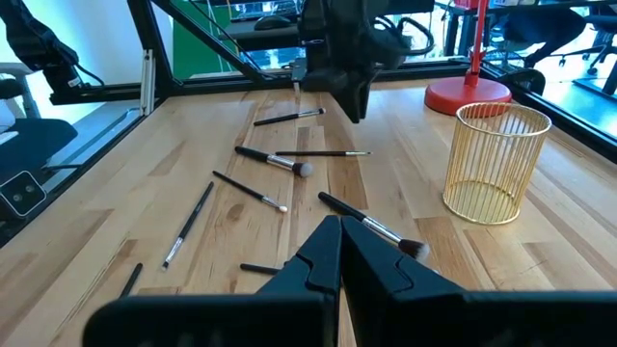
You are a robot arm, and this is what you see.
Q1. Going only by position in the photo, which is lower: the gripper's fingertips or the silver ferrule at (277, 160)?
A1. The gripper's fingertips are lower in the photo.

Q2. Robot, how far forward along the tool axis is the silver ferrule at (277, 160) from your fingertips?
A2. 32.2 cm from the fingertips.

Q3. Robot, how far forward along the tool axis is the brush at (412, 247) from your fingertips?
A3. 14.7 cm from the fingertips.

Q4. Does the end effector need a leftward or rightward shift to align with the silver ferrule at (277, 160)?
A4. left

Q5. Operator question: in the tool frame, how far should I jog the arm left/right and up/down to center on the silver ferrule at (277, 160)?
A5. It's 6.4 cm to the left and 8.1 cm down in the gripper's frame.

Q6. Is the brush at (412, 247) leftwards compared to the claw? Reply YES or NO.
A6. NO

